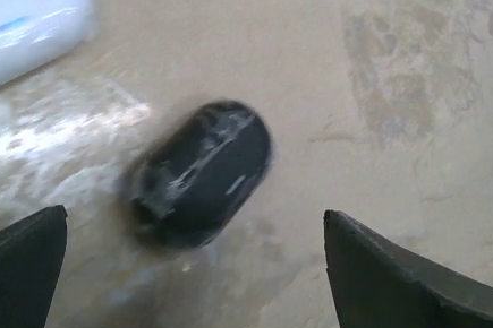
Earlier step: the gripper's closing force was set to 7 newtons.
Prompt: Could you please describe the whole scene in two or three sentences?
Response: A shiny, black, rounded object lies on a tan, mottled surface that reflects some light. Part of a pale object is visible in the upper left corner. Dark gripper fingers show at the lower left and lower right edges of the view.

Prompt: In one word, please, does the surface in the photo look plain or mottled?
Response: Mottled

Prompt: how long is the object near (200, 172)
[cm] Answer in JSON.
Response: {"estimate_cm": 6.4}

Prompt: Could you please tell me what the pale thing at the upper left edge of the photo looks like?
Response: It looks like a smooth, whitish object with a rounded end, only partly in view, and I can't tell exactly what it is.

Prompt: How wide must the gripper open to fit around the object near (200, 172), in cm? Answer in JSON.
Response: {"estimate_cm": 3.7}

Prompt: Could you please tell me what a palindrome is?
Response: A palindrome is a word or phrase that reads the same forwards and backwards, such as "level".

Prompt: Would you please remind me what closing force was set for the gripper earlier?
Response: The gripper's closing force was set to 7 newtons.

